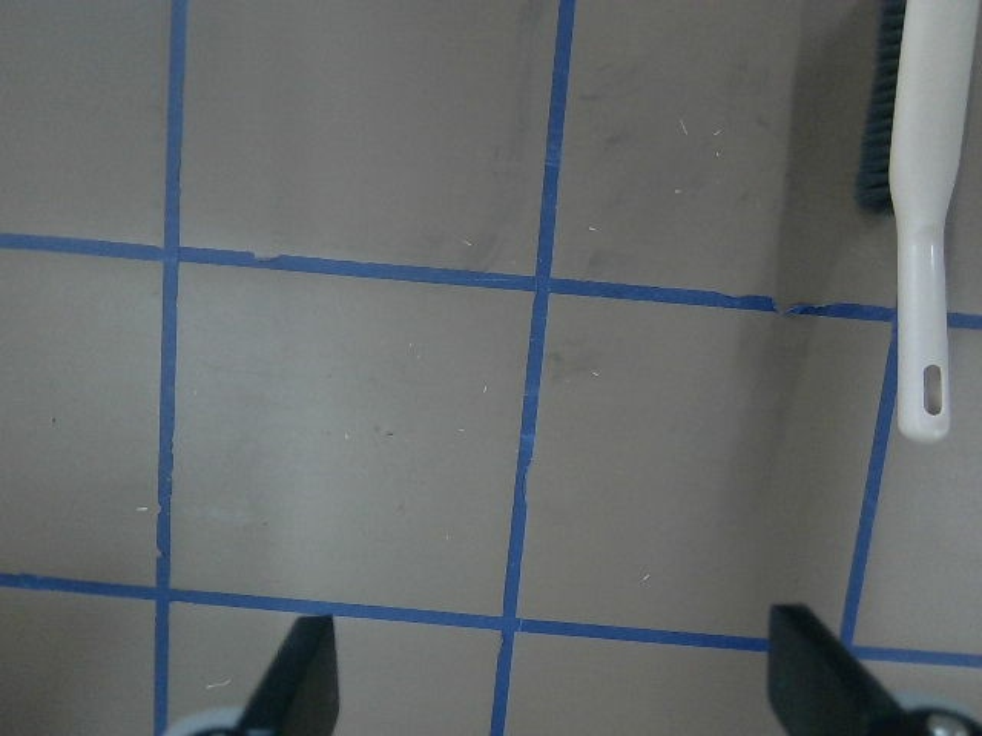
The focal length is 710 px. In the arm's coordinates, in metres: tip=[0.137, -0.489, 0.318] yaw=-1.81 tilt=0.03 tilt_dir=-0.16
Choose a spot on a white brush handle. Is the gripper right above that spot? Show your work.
White brush handle: pixel (939, 26)
Going straight down, the gripper lands at: (517, 419)
Offset right in the picture ≈ 0.234 m
Offset up in the picture ≈ 0.222 m
Picture right, in the arm's axes = (cos(yaw), sin(yaw)) = (cos(-1.81), sin(-1.81)) = (-0.237, -0.972)
Picture up, in the arm's axes = (-sin(yaw), cos(yaw)) = (0.972, -0.237)
Move = offset right × picture right + offset up × picture up = 0.234 × (-0.237, -0.972) + 0.222 × (0.972, -0.237) = (0.160, -0.280) m
New position = tip + move = (0.137, -0.489) + (0.160, -0.280) = (0.297, -0.769) m
Distance to move = √(0.160² + (-0.280)²) = 0.322 m
Lined up (within 0.02 m)? 0.322 ≥ 0.02, so no
